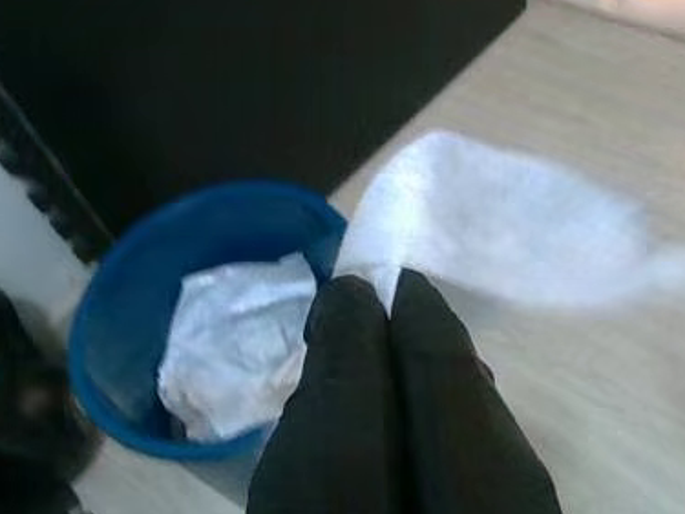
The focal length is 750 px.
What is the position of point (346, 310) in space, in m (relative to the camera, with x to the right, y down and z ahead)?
(0.000, 0.006, 0.086)

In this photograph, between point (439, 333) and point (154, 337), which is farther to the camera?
point (154, 337)

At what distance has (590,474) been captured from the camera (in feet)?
2.61

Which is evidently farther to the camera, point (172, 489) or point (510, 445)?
point (172, 489)

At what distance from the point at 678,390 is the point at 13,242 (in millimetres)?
772

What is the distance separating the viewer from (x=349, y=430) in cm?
6.9

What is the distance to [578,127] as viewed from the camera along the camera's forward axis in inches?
42.56

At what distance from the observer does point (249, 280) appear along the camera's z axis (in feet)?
2.64

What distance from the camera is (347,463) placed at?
67 mm

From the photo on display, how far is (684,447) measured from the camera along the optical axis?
0.79 meters

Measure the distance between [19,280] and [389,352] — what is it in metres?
0.92

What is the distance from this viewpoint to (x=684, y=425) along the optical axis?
2.640ft

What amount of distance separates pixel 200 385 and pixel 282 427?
2.473 feet

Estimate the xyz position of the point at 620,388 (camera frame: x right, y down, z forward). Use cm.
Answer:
(30.3, 14.4, 84.0)

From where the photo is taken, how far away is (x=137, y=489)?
916 mm

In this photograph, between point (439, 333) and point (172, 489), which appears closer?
point (439, 333)

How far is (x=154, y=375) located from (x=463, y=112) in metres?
0.63

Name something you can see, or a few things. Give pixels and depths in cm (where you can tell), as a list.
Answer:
- blue bin [201, 317]: 80.1 cm
- white tissue [506, 225]
